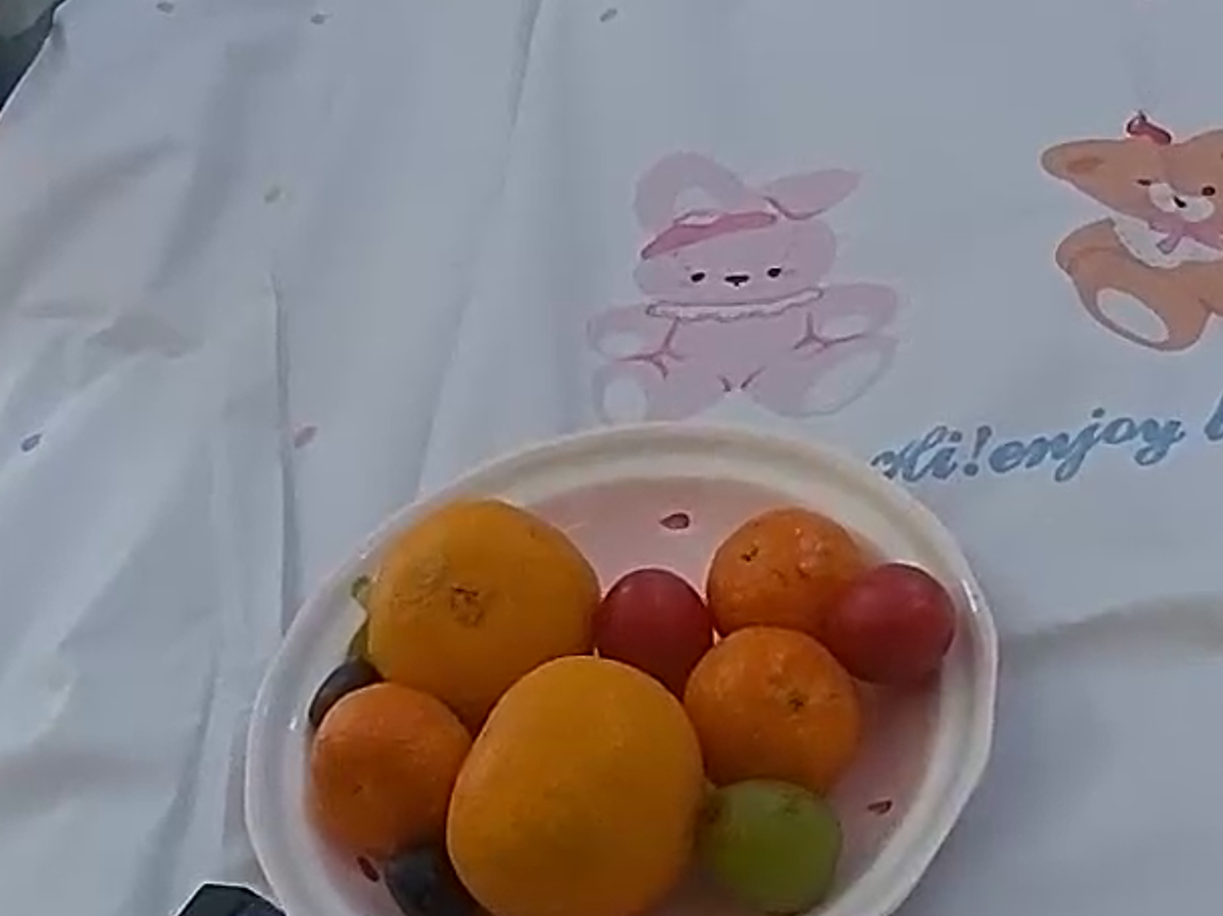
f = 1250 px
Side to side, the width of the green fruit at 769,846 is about 3 centimeters.
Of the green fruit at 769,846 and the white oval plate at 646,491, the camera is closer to the green fruit.
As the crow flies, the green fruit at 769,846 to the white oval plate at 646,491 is 14 centimeters.
